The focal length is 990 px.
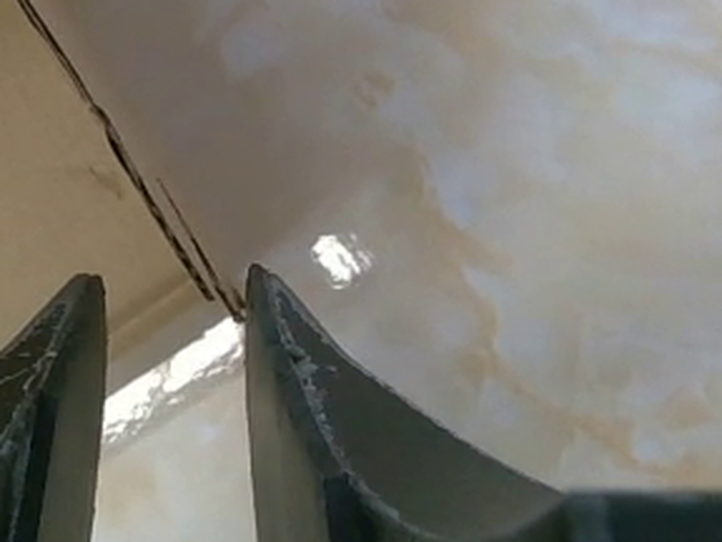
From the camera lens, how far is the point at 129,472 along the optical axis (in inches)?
8.59

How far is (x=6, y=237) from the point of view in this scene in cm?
22.3

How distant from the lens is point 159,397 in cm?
21.9

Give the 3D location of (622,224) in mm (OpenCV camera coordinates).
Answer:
(54, -10, 216)

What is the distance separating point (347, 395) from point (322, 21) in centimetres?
14.0

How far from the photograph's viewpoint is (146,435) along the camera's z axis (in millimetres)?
219

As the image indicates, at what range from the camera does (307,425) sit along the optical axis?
93 mm

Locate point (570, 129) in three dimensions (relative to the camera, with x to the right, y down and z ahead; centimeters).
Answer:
(4.4, -3.1, 21.8)

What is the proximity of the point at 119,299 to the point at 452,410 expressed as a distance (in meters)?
0.077

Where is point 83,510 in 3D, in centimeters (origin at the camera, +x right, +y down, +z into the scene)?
(-3.3, 2.8, 11.6)

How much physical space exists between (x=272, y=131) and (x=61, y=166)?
0.051 meters

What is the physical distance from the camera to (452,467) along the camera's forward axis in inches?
3.34

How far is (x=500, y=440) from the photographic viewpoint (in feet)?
0.705

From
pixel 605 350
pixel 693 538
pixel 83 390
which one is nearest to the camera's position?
pixel 693 538

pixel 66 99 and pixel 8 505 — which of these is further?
pixel 66 99

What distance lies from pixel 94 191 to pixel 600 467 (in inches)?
4.87

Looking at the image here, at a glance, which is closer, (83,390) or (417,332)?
(83,390)

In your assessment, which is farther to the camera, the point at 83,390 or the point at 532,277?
the point at 532,277

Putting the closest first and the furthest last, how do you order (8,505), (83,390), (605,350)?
(8,505) → (83,390) → (605,350)

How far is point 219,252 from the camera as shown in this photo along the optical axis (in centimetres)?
22.0

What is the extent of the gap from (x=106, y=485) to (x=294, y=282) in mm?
62

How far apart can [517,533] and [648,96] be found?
0.190m

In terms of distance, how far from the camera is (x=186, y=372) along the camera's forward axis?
0.219 meters
